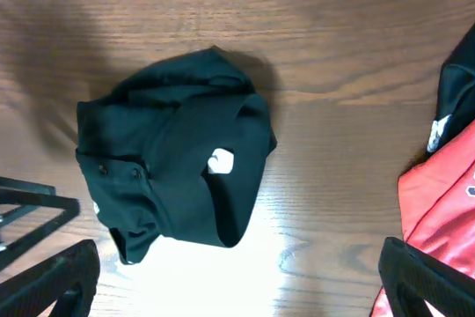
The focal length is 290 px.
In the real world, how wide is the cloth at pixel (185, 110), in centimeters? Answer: 21.2 centimeters.
